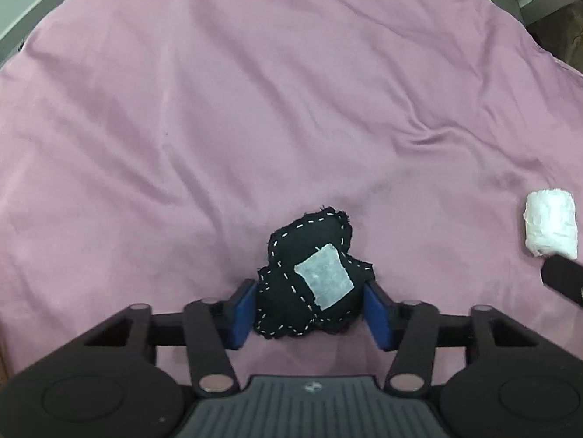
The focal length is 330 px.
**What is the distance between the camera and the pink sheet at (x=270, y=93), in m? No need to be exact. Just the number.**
0.19

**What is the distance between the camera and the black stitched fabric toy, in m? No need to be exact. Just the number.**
0.14

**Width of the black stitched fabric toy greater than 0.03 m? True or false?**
true

